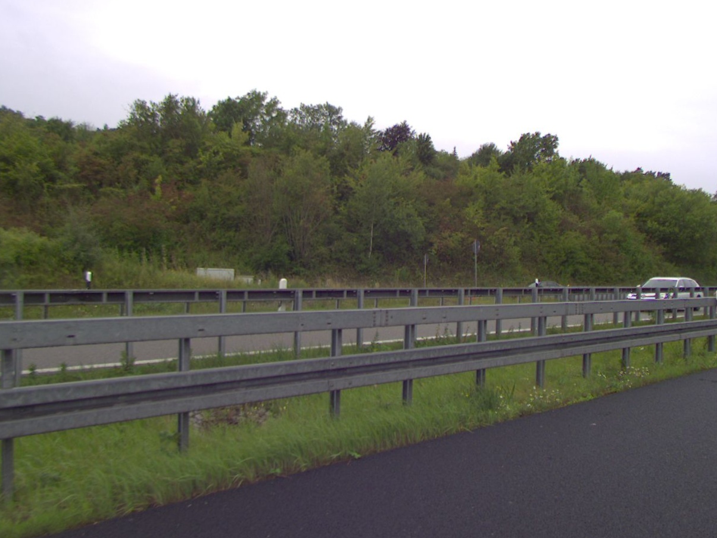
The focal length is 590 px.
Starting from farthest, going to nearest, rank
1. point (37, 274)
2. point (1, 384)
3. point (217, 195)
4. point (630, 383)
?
1. point (217, 195)
2. point (37, 274)
3. point (630, 383)
4. point (1, 384)

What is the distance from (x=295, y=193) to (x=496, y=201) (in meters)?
23.1

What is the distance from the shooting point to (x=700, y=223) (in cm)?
6864

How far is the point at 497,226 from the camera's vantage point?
5184cm

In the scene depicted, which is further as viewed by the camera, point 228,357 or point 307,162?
point 307,162

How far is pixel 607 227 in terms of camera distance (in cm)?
6188

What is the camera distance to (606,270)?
2276 inches

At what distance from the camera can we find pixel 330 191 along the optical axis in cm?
5250

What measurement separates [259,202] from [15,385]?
38071 mm

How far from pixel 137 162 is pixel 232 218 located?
10324 mm

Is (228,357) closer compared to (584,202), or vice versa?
(228,357)

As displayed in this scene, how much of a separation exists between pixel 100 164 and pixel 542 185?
41.0 metres

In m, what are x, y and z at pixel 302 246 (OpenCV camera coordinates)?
(-4.29, -1.65, 45.29)

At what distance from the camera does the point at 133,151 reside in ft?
159

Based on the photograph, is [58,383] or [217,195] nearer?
[58,383]

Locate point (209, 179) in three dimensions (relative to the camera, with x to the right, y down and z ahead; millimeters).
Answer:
(-12450, -7194, 49454)

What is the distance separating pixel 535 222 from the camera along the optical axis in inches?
2299

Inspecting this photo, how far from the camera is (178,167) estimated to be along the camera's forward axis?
49448 mm

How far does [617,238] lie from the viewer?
61808 mm

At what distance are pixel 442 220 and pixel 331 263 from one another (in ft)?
40.5

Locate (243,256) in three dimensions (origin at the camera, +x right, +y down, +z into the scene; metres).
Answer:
(-8.68, -0.90, 44.76)

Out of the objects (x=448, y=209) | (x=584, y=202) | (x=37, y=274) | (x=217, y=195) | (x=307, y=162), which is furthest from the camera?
(x=584, y=202)

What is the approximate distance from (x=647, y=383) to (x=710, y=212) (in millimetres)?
70466
